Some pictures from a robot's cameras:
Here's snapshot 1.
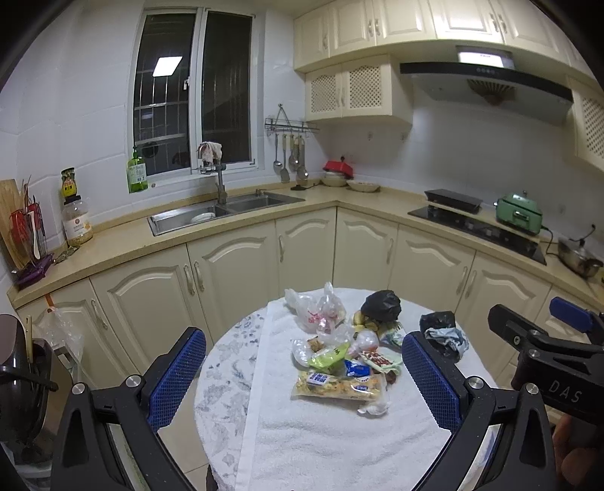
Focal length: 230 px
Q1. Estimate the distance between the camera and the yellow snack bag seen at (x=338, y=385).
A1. approx. 0.319 m

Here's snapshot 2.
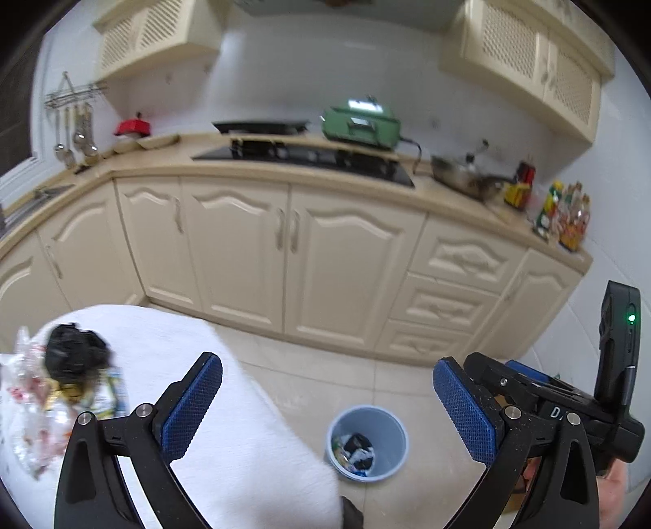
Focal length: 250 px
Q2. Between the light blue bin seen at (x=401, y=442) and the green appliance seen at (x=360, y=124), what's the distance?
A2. approx. 0.959 m

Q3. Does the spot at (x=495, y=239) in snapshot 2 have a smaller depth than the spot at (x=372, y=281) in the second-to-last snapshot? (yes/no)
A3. yes

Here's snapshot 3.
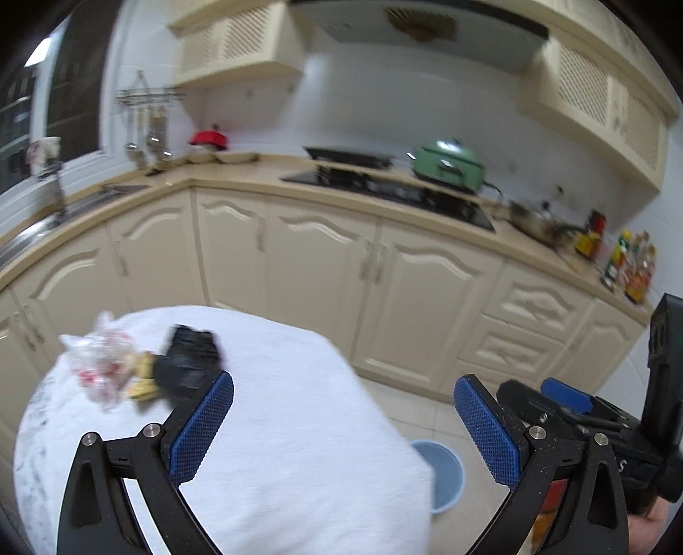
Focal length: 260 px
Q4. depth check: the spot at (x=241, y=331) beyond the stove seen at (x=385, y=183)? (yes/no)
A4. no

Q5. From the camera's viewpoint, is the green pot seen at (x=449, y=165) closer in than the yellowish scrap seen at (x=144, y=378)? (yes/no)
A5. no

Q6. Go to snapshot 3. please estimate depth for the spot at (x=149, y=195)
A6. approx. 0.657 m

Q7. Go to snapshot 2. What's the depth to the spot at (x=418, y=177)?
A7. approx. 0.771 m

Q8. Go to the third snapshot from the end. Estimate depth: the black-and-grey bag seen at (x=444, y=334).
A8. approx. 0.341 m

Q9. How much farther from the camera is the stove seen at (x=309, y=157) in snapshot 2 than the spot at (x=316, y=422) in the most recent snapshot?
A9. 0.447 m

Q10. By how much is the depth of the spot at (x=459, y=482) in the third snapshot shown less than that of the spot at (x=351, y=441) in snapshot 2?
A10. 0.124 m

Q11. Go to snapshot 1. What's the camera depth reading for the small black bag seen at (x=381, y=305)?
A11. approx. 0.432 m

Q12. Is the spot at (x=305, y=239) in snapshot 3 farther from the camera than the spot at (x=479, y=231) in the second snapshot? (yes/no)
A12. yes

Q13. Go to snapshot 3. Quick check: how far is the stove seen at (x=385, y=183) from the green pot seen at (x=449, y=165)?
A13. approx. 0.239 m

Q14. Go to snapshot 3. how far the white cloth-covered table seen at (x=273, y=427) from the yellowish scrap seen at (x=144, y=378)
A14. approx. 0.147 m

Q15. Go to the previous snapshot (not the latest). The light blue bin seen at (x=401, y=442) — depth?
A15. approx. 0.702 m

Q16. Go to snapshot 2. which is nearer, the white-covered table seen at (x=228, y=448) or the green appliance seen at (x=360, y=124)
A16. the white-covered table

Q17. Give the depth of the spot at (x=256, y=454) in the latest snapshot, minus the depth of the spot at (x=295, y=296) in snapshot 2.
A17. -0.688 m

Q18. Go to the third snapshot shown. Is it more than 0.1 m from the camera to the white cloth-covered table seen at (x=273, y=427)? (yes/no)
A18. yes

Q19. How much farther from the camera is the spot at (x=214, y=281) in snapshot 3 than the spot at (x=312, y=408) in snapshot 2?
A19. 0.208 m

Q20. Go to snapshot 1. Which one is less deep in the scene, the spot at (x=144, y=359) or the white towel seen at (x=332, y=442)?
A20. the white towel seen at (x=332, y=442)

